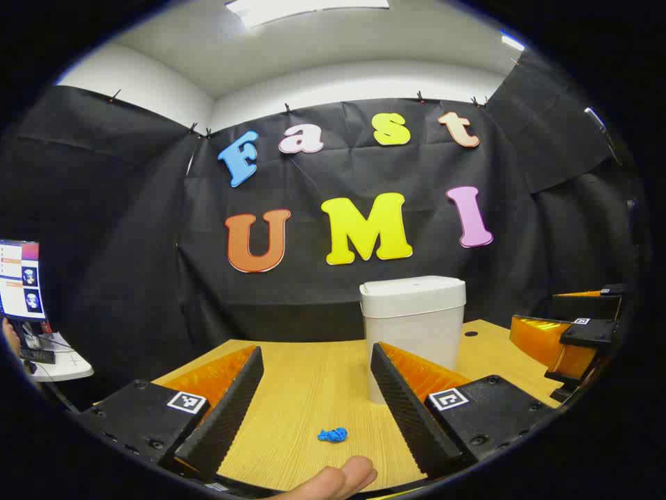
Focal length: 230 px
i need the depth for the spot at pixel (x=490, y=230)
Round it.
About 31 inches from the camera.
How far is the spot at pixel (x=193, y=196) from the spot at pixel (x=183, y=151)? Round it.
The distance is about 13 inches.
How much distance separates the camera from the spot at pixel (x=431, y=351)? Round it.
Approximately 12 inches.
